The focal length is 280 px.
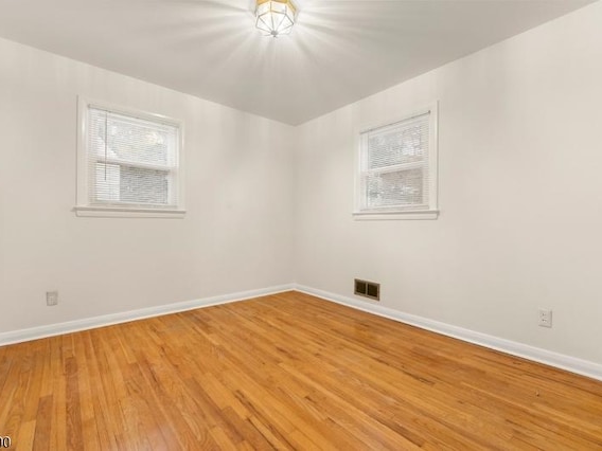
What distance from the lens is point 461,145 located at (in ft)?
8.52

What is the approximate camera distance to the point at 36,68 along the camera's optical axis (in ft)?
7.77

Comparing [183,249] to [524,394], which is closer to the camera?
[524,394]

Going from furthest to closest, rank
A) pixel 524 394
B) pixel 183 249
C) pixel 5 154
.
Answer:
pixel 183 249 > pixel 5 154 > pixel 524 394

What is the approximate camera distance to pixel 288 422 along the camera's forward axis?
141 cm

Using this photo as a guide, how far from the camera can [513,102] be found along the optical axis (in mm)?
2301

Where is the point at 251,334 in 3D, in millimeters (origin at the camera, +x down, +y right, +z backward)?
(994, -455, -2552)

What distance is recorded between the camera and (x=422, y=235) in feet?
9.36

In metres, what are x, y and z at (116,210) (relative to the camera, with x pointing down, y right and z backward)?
(-0.16, -1.86, -2.76)

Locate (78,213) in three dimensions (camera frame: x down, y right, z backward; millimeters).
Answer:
(-115, -2083, -2558)

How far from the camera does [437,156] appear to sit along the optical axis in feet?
9.04

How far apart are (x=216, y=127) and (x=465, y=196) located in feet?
9.54

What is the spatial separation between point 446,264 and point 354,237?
112 cm

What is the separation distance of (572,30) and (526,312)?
2085 millimetres

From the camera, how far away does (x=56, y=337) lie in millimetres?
2379

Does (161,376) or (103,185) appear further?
(103,185)

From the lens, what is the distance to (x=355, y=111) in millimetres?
3530

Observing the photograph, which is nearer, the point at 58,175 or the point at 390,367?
the point at 390,367

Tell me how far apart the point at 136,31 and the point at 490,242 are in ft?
11.0

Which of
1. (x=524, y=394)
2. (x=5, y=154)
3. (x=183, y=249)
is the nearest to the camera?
(x=524, y=394)

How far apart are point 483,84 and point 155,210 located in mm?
3379

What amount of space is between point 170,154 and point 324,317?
8.35ft

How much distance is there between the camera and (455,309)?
261 centimetres
